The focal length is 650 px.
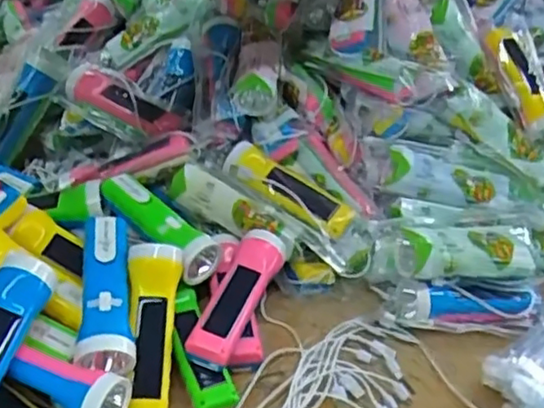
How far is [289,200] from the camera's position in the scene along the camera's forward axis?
29.37 inches

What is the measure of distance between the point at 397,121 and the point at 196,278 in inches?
12.51

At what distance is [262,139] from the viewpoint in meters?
0.78

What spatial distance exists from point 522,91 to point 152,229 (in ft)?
1.73

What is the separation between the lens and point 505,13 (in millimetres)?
967

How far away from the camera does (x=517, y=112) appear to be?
868 mm

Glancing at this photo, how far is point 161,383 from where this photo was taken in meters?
0.60

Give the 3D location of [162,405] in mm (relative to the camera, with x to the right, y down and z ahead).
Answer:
(-100, 184, 590)

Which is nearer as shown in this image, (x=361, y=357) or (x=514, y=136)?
(x=361, y=357)

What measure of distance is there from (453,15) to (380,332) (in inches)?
17.26

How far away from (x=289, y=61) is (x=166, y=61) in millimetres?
170

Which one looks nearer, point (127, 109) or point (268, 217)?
point (268, 217)

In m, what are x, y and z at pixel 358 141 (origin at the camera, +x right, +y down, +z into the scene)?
(0.103, -0.075, 0.777)

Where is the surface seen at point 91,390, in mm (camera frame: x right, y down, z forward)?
(-148, 153, 530)

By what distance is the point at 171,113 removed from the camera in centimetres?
84.3

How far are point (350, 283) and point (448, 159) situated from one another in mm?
210

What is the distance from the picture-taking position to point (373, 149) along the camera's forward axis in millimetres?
800

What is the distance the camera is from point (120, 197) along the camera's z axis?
72.8cm

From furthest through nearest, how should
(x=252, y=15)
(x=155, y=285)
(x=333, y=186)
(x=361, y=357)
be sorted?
(x=252, y=15)
(x=333, y=186)
(x=361, y=357)
(x=155, y=285)

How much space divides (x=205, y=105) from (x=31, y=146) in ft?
0.88

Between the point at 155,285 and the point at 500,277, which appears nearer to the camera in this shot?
the point at 155,285

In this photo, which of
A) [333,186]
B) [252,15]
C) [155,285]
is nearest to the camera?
[155,285]

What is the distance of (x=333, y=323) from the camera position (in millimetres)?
734
